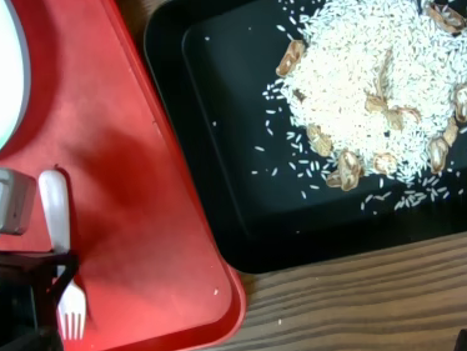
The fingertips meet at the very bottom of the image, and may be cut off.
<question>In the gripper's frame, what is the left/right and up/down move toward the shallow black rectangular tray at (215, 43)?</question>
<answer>Left by 3.0 centimetres, then up by 5.3 centimetres</answer>
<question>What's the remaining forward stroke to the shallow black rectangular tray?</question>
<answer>About 22.6 centimetres</answer>
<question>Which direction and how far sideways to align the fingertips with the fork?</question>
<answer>Left by 17.0 centimetres</answer>
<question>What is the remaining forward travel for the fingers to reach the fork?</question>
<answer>About 23.3 centimetres</answer>
